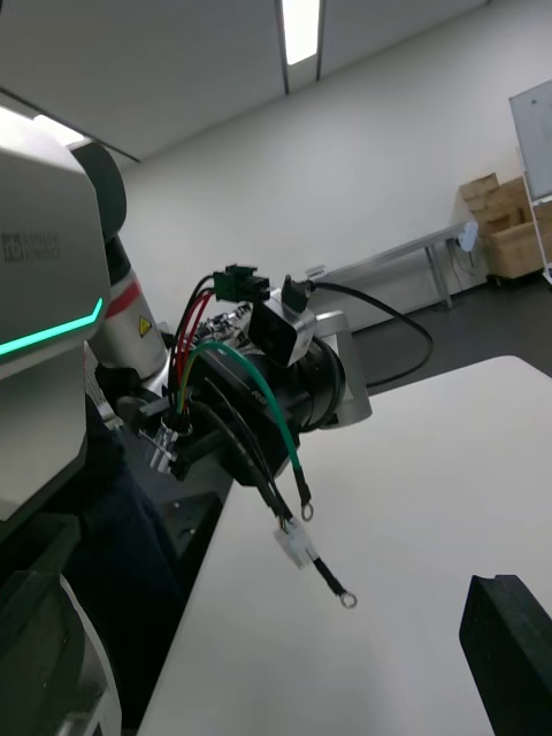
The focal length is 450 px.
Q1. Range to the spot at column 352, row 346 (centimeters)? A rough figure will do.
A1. The spot at column 352, row 346 sits about 46 cm away.

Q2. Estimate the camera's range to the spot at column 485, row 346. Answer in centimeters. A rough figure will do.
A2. Maybe 335 cm.

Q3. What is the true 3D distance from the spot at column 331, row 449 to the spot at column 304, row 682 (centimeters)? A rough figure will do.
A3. Roughly 56 cm.

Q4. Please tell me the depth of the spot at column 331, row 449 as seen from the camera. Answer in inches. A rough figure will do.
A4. Its depth is about 40 in.

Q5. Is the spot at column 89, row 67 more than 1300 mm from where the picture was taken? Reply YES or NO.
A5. YES

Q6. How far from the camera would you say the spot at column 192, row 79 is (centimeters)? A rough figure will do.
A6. Around 370 cm.

